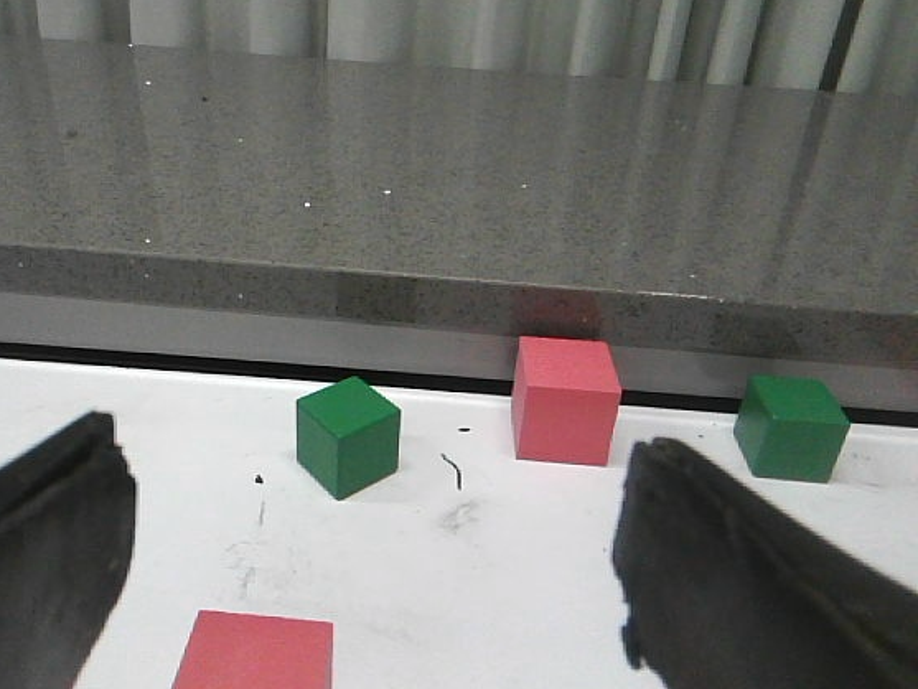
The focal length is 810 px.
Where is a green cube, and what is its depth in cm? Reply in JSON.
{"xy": [348, 427], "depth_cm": 48.1}
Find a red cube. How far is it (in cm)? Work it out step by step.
Position in the image: (567, 389)
Endpoints: (561, 462), (571, 341)
Size in the image = √((571 - 561)² + (462 - 341)²) = 121 px
Physical size ≈ 8.1 cm
Distance from the camera = focal length × physical size / size in the image = 810 × 8.1 / 121 = 54.2 cm
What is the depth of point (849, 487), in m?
0.526
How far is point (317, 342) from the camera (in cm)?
59.6
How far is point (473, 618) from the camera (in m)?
0.426
